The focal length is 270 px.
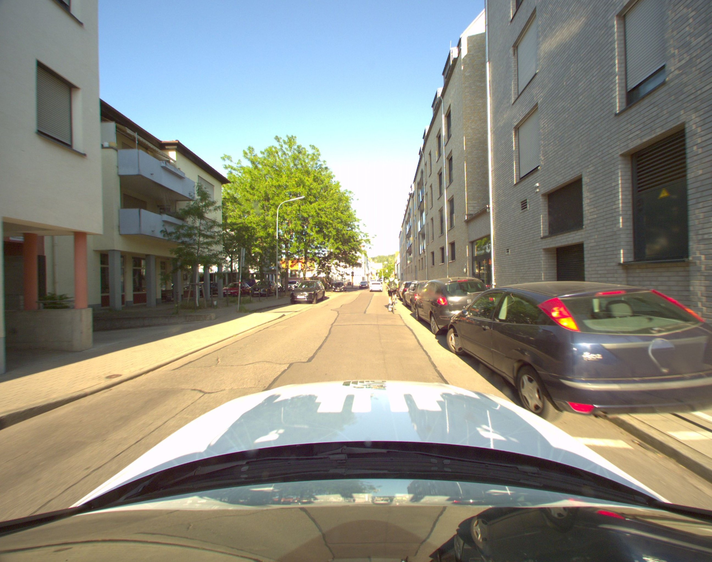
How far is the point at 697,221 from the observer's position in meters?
4.21

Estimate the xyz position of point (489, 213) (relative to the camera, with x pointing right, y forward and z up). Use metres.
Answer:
(5.71, 11.85, 2.90)

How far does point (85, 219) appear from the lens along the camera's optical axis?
236 inches

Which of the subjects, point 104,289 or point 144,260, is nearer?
point 104,289

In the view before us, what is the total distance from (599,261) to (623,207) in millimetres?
1183

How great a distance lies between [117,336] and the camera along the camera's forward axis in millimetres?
8120

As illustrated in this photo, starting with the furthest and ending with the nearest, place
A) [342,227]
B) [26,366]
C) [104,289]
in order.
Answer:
[342,227] > [104,289] > [26,366]

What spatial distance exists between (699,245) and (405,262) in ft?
175

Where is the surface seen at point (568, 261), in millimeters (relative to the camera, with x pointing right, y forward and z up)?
(5964, 7644, 516)

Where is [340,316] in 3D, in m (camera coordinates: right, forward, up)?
(-0.87, 11.42, -1.58)

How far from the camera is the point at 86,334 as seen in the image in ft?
20.0

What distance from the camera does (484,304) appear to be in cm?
438

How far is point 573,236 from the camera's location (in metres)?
6.80

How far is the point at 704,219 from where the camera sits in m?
4.09

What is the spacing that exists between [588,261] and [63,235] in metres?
12.6

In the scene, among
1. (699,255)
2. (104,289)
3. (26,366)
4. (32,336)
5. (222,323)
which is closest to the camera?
(699,255)

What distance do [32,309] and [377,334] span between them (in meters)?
8.05

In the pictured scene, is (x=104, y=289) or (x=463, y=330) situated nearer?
(x=463, y=330)

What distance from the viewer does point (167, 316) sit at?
35.2 ft

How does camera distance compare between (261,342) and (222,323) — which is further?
(222,323)

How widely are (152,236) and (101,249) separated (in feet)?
6.53

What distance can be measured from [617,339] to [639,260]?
4547 millimetres

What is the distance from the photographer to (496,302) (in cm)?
389
